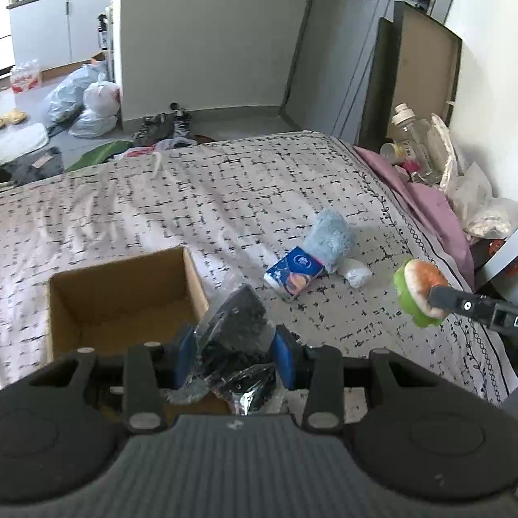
<question>Would the blue packet be too wide for fingers opened to 10 centimetres? (yes/no)</question>
<answer>no</answer>
<question>Pick the cardboard box at pixel [114, 306] as your reference: is the fluffy blue plush to the left or to the right in the frame?</question>
<answer>right</answer>
<question>Is the fluffy blue plush too wide to be grasped by fingers that can open only to 10 centimetres? (yes/no)</question>
<answer>no</answer>
<question>If the cardboard box at pixel [114, 306] stays put, which way does the blue packet go to reach it, right or left?</question>
<answer>left</answer>
